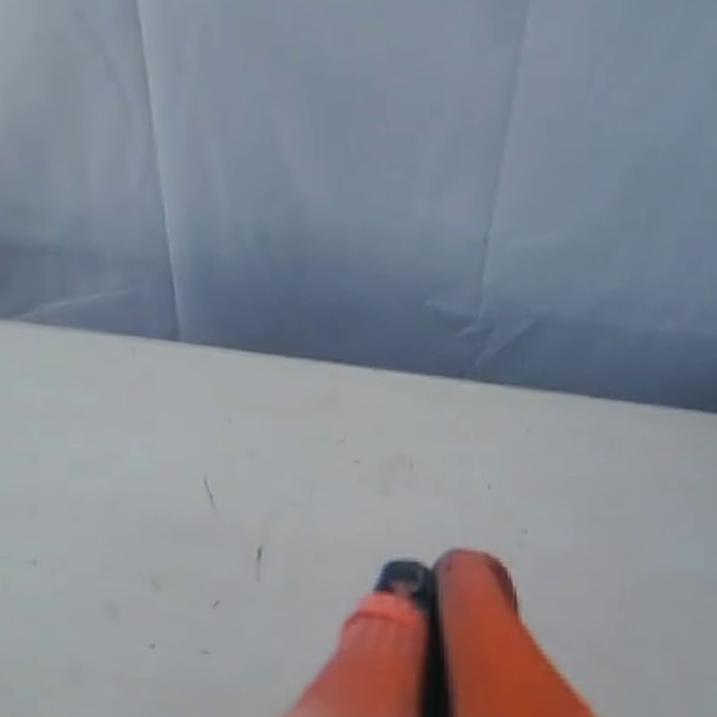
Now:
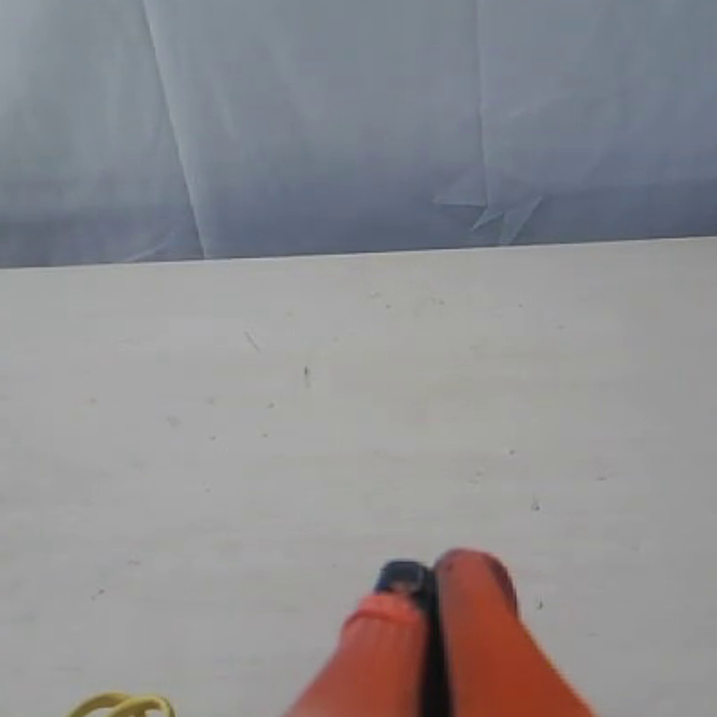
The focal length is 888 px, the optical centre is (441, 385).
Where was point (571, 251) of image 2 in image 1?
[552, 406]
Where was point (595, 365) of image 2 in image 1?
[549, 596]
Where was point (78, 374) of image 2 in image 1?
[23, 509]
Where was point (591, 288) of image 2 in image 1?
[564, 470]
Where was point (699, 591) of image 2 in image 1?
out of view
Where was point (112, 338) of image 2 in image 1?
[65, 457]
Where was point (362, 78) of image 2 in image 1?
[371, 181]
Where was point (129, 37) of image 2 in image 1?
[124, 93]
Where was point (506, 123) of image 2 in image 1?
[513, 250]
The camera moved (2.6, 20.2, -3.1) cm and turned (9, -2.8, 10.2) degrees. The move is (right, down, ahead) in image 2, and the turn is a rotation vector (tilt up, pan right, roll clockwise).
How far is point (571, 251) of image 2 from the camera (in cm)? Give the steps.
Match in image 1: (552, 406)
Lens distortion: small
Corrected for the turn = (552, 406) rotated by (-9, 2.8, -10.2) degrees = (613, 523)
Disparity in y = 523 - 251 = 272 px
Pixels from centre = 523 - 385 = 138 px
Depth = (focal length * move down - pixels from centre * move ahead) / disparity = (888 * 20.2 - 138 * (-3.1)) / 272 = (17937.6 - (-427.8)) / 272 = 18365.4 / 272 = 67.5 cm
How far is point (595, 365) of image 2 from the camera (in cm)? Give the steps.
Match in image 1: (549, 596)
Lens distortion: small
Corrected for the turn = (549, 596) rotated by (-9, 2.8, -10.2) degrees = (651, 724)
Disparity in y = 724 - 365 = 359 px
Pixels from centre = 724 - 385 = 339 px
Depth = (focal length * move down - pixels from centre * move ahead) / disparity = (888 * 20.2 - 339 * (-3.1)) / 359 = (17937.6 - (-1050.9)) / 359 = 18988.5 / 359 = 52.9 cm
